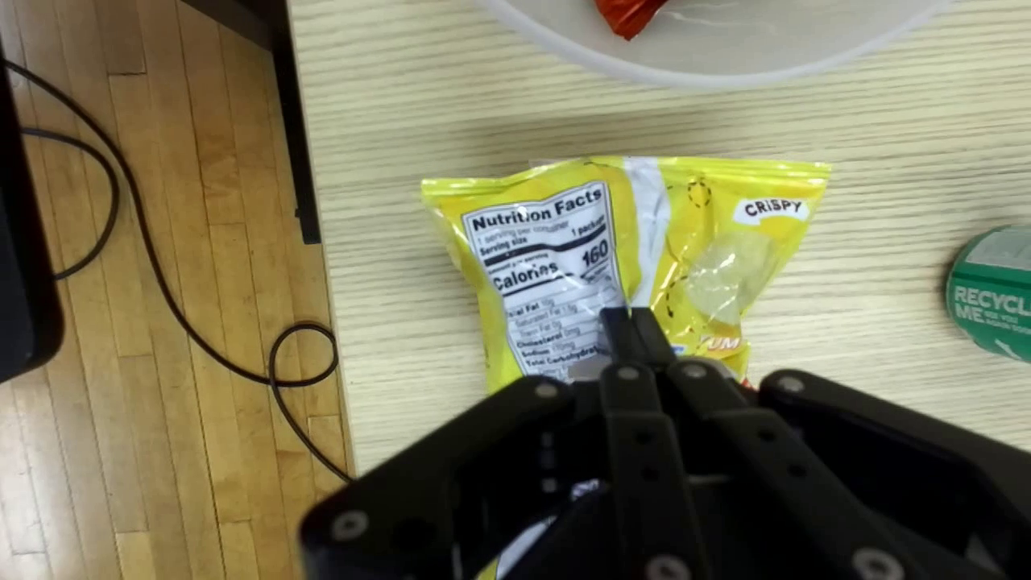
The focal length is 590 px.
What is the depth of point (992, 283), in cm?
23.5
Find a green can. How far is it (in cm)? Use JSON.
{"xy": [995, 295], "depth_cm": 23.4}
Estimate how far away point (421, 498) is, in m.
0.092
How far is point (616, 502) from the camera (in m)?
0.082
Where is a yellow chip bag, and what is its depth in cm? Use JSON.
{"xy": [548, 233], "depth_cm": 16.5}
